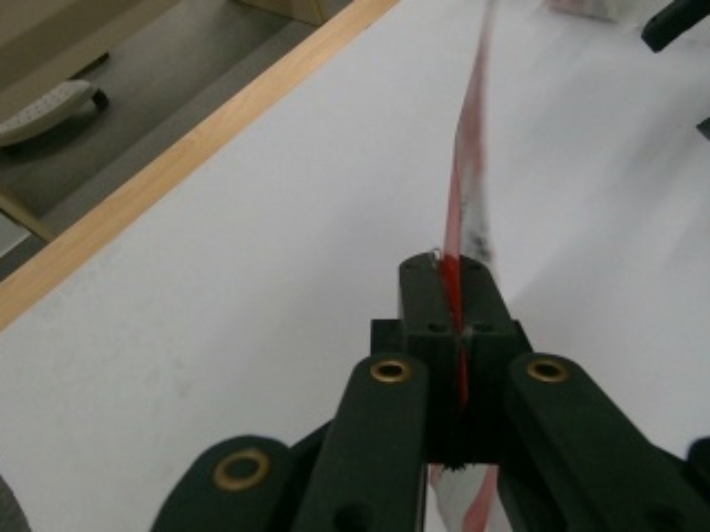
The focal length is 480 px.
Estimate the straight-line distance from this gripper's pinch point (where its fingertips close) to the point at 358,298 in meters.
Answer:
0.242

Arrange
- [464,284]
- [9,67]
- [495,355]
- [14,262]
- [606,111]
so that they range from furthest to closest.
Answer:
[14,262] → [9,67] → [606,111] → [464,284] → [495,355]

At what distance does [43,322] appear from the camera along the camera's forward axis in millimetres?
419

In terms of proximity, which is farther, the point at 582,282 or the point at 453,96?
the point at 453,96

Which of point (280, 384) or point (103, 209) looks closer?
point (280, 384)

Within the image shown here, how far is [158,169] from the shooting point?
52.8 centimetres

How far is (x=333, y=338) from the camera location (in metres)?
0.340

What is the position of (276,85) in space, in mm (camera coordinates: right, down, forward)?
(-90, -209, 563)

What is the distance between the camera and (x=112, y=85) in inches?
73.45

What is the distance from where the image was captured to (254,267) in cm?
39.5

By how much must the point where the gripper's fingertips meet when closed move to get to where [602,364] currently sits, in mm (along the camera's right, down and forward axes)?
(132, 52, 168)

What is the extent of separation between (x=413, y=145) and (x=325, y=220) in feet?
0.348

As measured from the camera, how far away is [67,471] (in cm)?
33.7

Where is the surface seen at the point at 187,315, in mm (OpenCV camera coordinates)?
(-129, 39, 384)

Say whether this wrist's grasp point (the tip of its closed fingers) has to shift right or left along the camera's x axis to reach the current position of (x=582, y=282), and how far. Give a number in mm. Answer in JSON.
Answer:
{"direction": "right", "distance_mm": 135}

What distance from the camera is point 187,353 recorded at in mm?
365

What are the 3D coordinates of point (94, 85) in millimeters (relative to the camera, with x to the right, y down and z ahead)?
(-985, -687, 1890)

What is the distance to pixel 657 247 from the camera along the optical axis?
0.312 meters

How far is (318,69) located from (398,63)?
0.089 m

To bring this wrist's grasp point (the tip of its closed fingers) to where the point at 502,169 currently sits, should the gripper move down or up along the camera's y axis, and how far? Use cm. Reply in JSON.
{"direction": "up", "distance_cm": 8.6}

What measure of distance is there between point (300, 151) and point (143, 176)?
18.9 cm

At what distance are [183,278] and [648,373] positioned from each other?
13.64 inches

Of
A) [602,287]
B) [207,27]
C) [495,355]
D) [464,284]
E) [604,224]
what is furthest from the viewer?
[207,27]

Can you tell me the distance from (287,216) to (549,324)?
23.0 cm

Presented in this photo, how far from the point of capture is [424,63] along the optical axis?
48.7 cm

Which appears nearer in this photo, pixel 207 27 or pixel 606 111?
pixel 606 111

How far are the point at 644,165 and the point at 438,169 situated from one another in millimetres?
159
